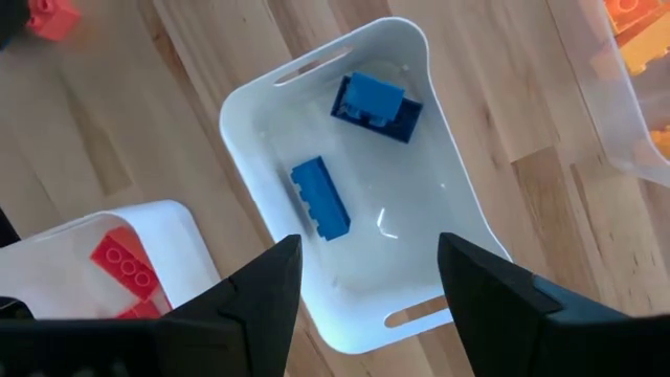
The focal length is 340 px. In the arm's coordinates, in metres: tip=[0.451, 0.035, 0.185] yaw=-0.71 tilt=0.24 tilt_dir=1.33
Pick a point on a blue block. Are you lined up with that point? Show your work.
Blue block: at (310, 176)
Spot straight below the gripper: (376, 181)
Gap right in the picture: about -0.051 m
Gap up in the picture: about 0.007 m
Picture right, in the arm's axes = (cos(yaw), sin(yaw)) = (cos(-0.71), sin(-0.71)) = (0.758, -0.652)
Picture up, in the arm's axes = (-sin(yaw), cos(yaw)) = (0.652, 0.758)
Move = gap right * picture right + gap up * picture up = -0.051 * (0.758, -0.652) + 0.007 * (0.652, 0.758) = (-0.034, 0.039) m
Target = tip + move = (0.451, 0.035) + (-0.034, 0.039) = (0.417, 0.074) m
Distance to move = sqrt((-0.034)^2 + 0.039^2) = 0.052 m
Lined up (within 0.02 m)? 0.052 >= 0.02, so no
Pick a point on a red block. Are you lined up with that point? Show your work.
Red block: at (138, 278)
Spot straight below the gripper: (376, 181)
Gap right in the picture: about -0.207 m
Gap up in the picture: about -0.086 m
Picture right, in the arm's axes = (cos(yaw), sin(yaw)) = (cos(-0.71), sin(-0.71)) = (0.758, -0.652)
Picture up, in the arm's axes = (-sin(yaw), cos(yaw)) = (0.652, 0.758)
Move = gap right * picture right + gap up * picture up = -0.207 * (0.758, -0.652) + (-0.086) * (0.652, 0.758) = (-0.213, 0.070) m
Target = tip + move = (0.451, 0.035) + (-0.213, 0.070) = (0.238, 0.105) m
Distance to move = sqrt((-0.213)^2 + 0.070^2) = 0.224 m
Lined up (within 0.02 m)? 0.224 >= 0.02, so no
